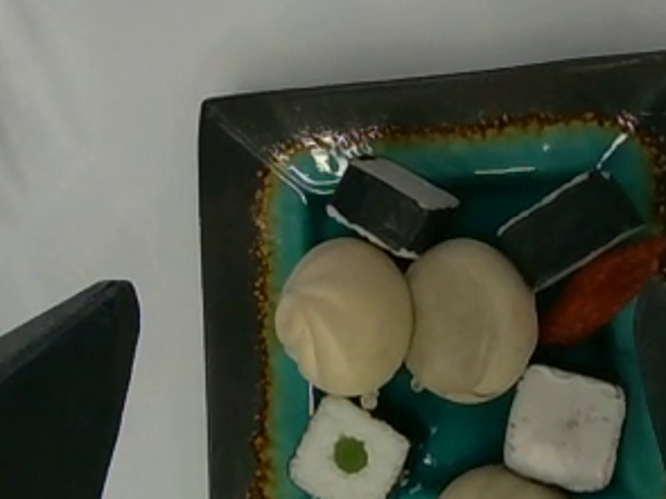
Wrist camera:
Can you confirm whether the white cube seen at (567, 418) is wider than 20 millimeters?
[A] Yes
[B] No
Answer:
[A] Yes
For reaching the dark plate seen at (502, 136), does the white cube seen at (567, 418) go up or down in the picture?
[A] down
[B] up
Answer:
[B] up
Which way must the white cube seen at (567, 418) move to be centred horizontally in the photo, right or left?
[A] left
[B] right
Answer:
[A] left
